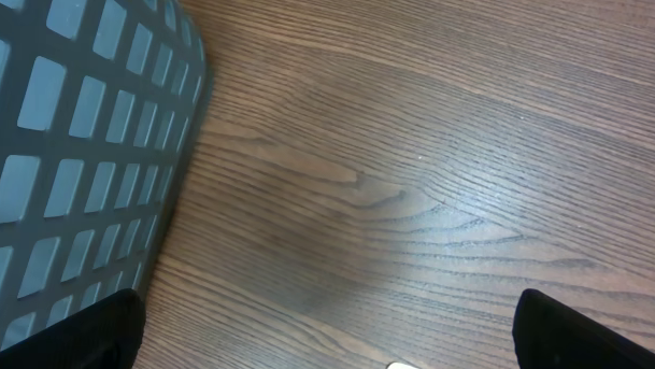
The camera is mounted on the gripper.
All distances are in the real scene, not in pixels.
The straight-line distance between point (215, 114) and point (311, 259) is 0.145 m.
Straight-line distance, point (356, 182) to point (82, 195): 0.182 m.
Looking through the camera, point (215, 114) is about 0.293 m away.
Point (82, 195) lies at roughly 0.161 m from the camera.
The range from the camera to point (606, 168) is 0.261 m.
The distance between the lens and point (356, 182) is 0.280 m.
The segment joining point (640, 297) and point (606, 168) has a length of 0.098 m.
